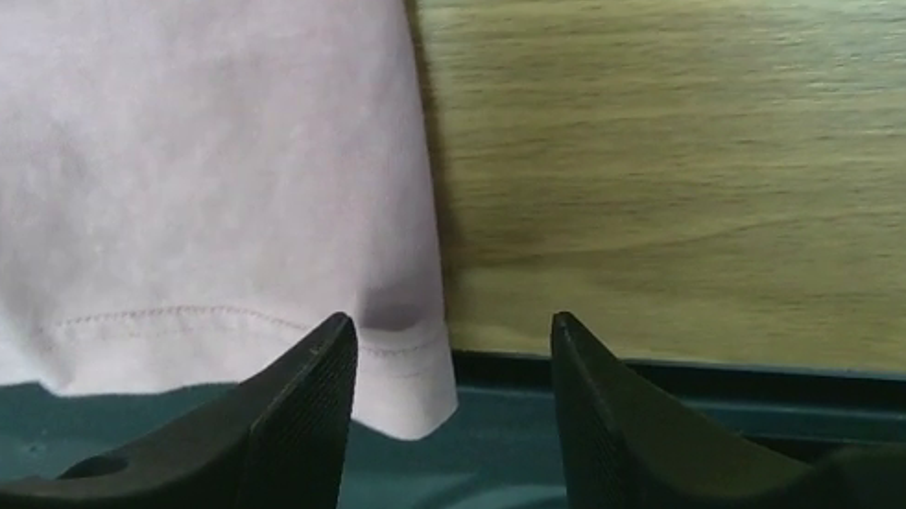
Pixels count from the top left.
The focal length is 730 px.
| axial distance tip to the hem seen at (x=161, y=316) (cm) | 1.6 |
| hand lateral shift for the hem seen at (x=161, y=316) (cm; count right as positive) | -7.0 |
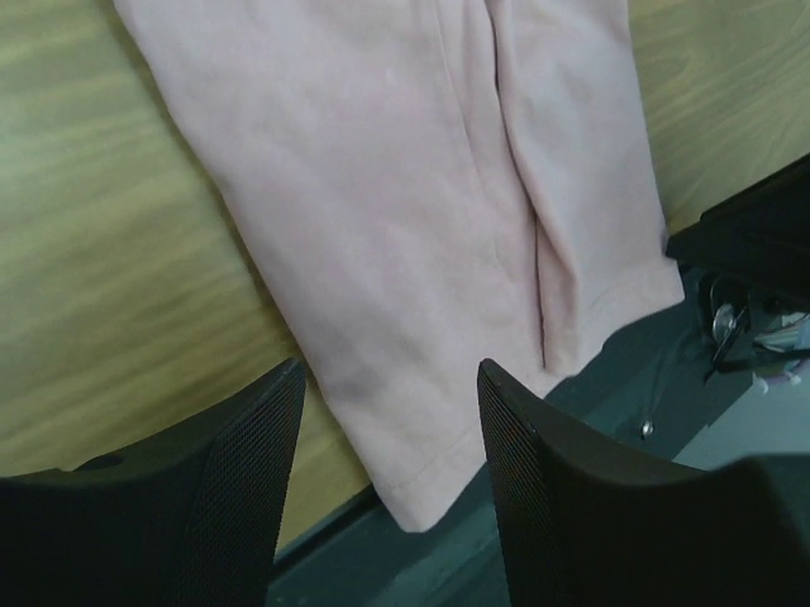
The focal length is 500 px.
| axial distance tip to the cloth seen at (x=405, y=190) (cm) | 8.6 |
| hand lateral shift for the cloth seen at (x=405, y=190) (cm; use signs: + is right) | 0.5 |
